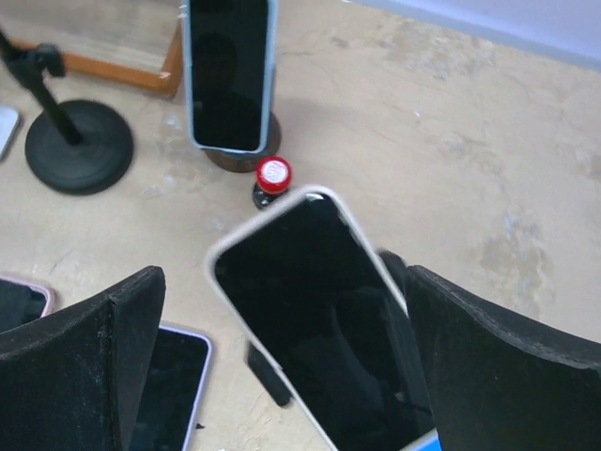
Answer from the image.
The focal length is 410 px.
Q: For someone standing behind the camera and looking the same way, is the black clamp stand located at (80,140) to their left or right?
[1] left
[2] right
A: 1
Q: From the camera's perspective, should a hand pushing the pink-cased phone located at (13,279) sideways away from the gripper start on its left or right side?
[1] left
[2] right
A: 2
Q: Moving the black clamp stand located at (80,140) away from the photo's centre by pulling: which side is the puller on, left or right?
[1] left
[2] right
A: 1
Q: To push the pink-cased phone located at (13,279) toward the gripper, which side of it should your hand go on, left or right, as seen from the camera?
[1] left
[2] right
A: 1
